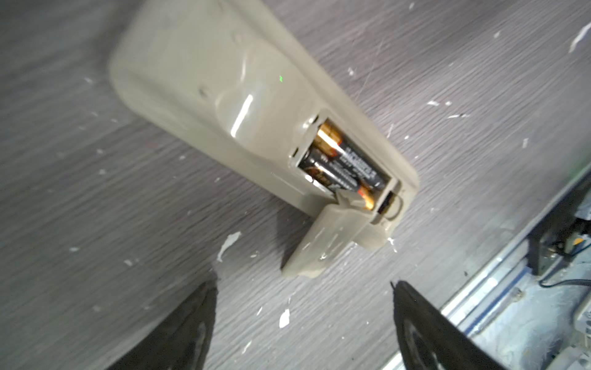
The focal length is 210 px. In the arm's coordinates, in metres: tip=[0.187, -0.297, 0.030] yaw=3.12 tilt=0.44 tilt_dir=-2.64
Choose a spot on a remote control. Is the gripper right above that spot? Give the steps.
Remote control: at (224, 96)
Going straight down, the gripper lands at: (288, 271)
Gap right in the picture ≈ -0.026 m
Gap up in the picture ≈ 0.079 m
Picture right, in the arm's axes = (cos(yaw), sin(yaw)) = (cos(3.12), sin(3.12)) = (-1.000, 0.022)
Picture up, in the arm's axes = (-sin(yaw), cos(yaw)) = (-0.022, -1.000)
Move = gap right × picture right + gap up × picture up = -0.026 × (-1.000, 0.022) + 0.079 × (-0.022, -1.000) = (0.024, -0.080) m
Target = tip + move = (0.187, -0.297) + (0.024, -0.080) = (0.211, -0.377) m
Distance to move = √(0.024² + (-0.080)²) = 0.084 m
Lined up (within 0.02 m)? 0.084 ≥ 0.02, so no
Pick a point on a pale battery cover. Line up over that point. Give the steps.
Pale battery cover: at (329, 240)
Going straight down, the gripper lands at: (288, 271)
Gap right in the picture ≈ 0.016 m
Gap up in the picture ≈ 0.022 m
Picture right, in the arm's axes = (cos(yaw), sin(yaw)) = (cos(3.12), sin(3.12)) = (-1.000, 0.022)
Picture up, in the arm's axes = (-sin(yaw), cos(yaw)) = (-0.022, -1.000)
Move = gap right × picture right + gap up × picture up = 0.016 × (-1.000, 0.022) + 0.022 × (-0.022, -1.000) = (-0.016, -0.022) m
Target = tip + move = (0.187, -0.297) + (-0.016, -0.022) = (0.171, -0.319) m
Distance to move = √((-0.016)² + (-0.022)²) = 0.027 m
Lined up already (within 0.02 m)? 0.027 ≥ 0.02, so no
